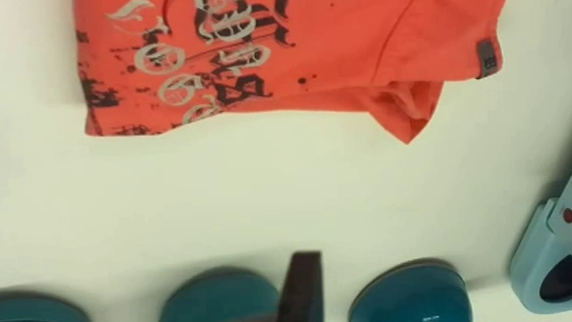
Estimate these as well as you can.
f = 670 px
(1) Depth reading at the spot at pixel x=217, y=141? In millimeters, please.
Solution: 467
(2) How far are the spot at pixel x=490, y=189 and the spot at pixel x=144, y=121 from each other? In millimeters, please.
Solution: 328
(3) How far is the spot at pixel x=432, y=195 from me, looking through this camera? In millimeters, please.
Solution: 568
(4) Which would the camera see as farther away: the spot at pixel x=147, y=84 or the spot at pixel x=490, y=189?
Solution: spot at pixel x=490, y=189
(5) Who's farther from the camera here, the spot at pixel x=154, y=17 or the spot at pixel x=401, y=164?
Solution: spot at pixel x=401, y=164
(6) From the camera, how far is the spot at pixel x=144, y=121? In millimeters, please.
Solution: 397
(7) Tell me how far it is between the spot at pixel x=432, y=195 and the spot at pixel x=154, y=17. In millimeters, please.
Solution: 308
(8) The spot at pixel x=401, y=164 from the spot at pixel x=217, y=141, distance? In millimeters, please.
Solution: 154
